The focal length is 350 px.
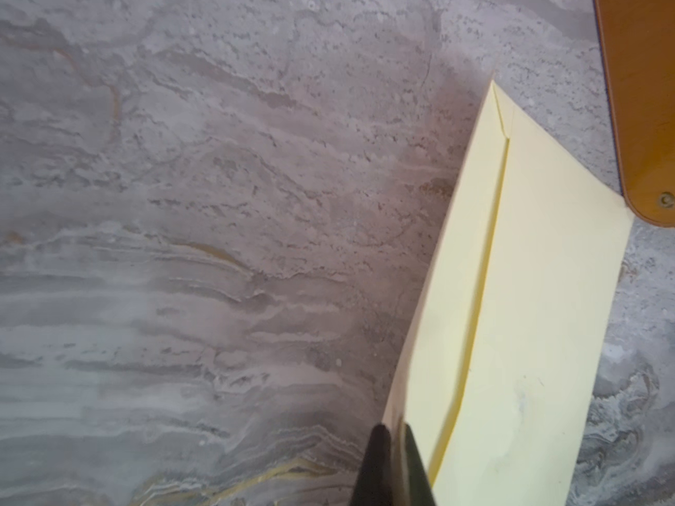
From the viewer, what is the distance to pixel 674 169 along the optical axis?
0.424ft

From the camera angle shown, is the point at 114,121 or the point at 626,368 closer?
the point at 114,121

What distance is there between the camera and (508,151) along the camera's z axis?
0.467 ft

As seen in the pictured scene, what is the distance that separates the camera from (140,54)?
127 mm

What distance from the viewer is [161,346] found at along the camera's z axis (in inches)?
5.09

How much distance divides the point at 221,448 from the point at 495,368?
11.1 centimetres

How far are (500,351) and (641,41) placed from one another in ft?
0.467

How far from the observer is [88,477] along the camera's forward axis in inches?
5.06

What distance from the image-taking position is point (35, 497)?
127 millimetres

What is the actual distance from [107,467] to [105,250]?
67 mm

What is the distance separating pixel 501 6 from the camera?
14.4 cm

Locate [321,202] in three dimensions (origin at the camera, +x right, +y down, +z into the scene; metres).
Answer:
(-0.005, -0.018, 0.135)

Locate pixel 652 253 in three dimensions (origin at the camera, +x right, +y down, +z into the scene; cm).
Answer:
(16.5, 0.1, 15.9)

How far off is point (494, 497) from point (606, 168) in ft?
0.506

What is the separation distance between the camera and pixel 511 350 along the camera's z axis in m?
0.146

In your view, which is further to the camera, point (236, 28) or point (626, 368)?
point (626, 368)

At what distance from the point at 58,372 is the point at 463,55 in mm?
182

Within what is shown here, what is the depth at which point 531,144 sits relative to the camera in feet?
0.474

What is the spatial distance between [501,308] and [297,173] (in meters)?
0.101

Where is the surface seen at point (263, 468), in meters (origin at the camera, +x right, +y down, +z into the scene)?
(-0.025, 0.073, 0.135)
